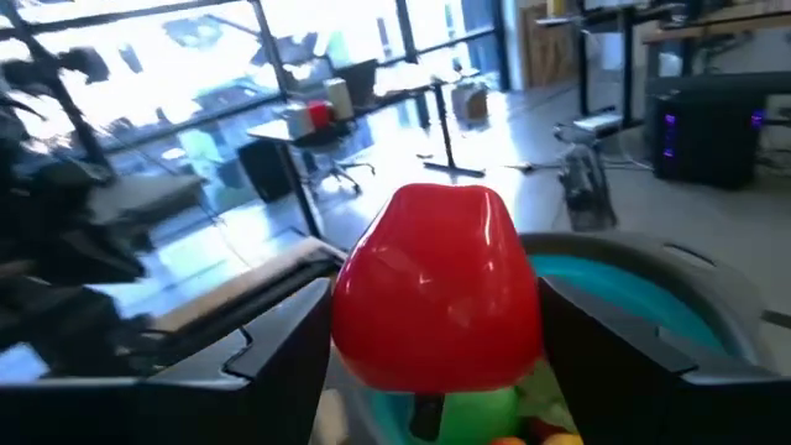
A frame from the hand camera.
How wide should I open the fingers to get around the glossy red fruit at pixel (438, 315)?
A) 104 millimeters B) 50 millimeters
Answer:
B)
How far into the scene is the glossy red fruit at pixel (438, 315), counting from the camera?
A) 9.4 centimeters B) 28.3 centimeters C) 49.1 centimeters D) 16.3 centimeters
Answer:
A)
